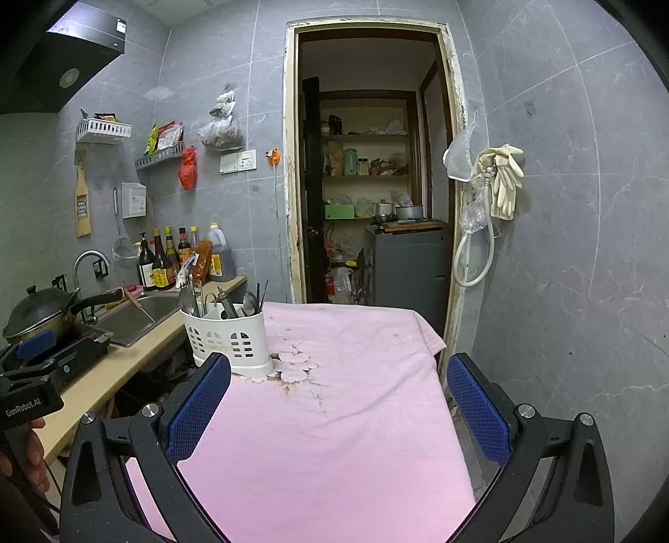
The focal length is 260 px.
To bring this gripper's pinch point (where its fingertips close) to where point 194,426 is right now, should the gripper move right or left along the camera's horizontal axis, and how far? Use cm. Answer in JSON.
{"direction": "left", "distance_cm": 5.1}

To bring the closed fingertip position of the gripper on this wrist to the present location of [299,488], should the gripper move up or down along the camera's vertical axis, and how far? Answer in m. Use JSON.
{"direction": "down", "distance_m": 0.215}

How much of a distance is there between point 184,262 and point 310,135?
1274 millimetres

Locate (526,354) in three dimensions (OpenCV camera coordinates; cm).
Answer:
(61.3, 23.7, 63.9)

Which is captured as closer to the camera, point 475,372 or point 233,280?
point 475,372

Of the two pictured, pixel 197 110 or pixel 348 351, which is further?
pixel 197 110

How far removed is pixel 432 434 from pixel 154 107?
1.66 metres

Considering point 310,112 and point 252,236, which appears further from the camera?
point 310,112

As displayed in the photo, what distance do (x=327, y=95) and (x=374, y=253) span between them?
158.1 cm

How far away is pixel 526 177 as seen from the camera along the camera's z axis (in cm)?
60.6

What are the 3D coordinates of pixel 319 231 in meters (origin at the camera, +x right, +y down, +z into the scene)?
(-0.127, -0.371, 1.884)

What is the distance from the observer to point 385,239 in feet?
4.40

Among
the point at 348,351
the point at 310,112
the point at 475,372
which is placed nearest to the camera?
the point at 475,372

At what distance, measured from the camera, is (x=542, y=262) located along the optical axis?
0.57 metres

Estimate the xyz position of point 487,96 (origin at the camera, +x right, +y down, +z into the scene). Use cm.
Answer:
(61.6, -75.3, 70.4)

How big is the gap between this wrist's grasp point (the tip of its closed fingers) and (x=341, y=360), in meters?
0.40

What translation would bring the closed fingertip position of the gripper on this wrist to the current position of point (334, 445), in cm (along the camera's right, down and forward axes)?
(-0.4, 19.1, 17.5)

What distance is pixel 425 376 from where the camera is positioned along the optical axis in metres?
0.43

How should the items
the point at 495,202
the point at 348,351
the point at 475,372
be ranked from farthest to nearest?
1. the point at 495,202
2. the point at 348,351
3. the point at 475,372

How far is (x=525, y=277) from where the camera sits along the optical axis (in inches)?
26.53

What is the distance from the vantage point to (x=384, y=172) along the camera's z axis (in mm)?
2086

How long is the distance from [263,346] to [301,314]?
0.794ft

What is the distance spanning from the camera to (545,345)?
54.1 cm

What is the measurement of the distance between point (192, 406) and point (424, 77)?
7.874 ft

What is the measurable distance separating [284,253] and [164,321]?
22.06 inches

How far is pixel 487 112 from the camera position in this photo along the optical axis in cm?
75.1

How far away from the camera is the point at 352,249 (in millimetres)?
2248
